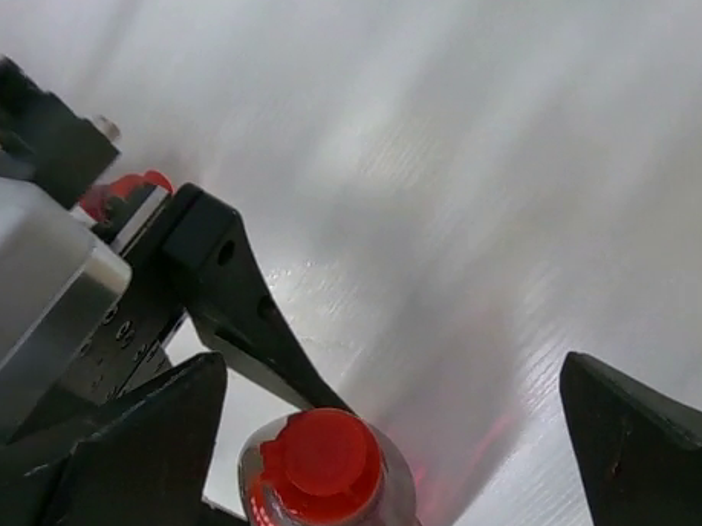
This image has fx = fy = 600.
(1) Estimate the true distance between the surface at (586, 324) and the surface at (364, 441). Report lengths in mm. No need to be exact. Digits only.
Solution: 166
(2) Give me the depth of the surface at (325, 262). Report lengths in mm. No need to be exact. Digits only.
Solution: 330
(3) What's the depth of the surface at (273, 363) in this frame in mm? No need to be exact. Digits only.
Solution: 201
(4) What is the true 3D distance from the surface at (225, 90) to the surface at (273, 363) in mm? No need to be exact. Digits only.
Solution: 202
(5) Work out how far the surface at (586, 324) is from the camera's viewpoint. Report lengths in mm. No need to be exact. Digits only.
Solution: 276
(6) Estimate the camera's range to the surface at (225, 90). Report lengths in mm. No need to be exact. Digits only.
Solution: 348
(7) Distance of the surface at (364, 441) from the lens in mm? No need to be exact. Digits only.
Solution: 152
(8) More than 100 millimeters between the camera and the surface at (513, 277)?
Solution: Yes.
